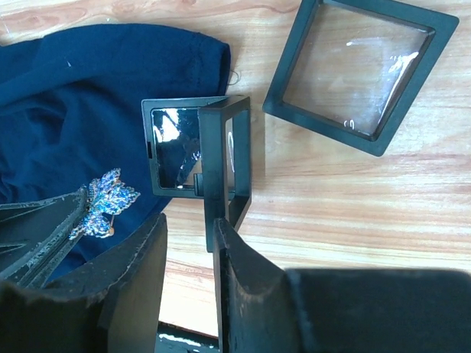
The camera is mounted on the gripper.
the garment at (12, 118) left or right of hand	left
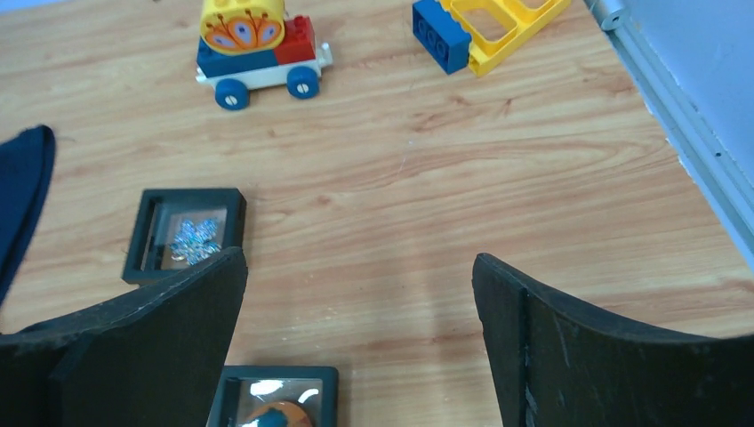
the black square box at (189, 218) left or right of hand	left
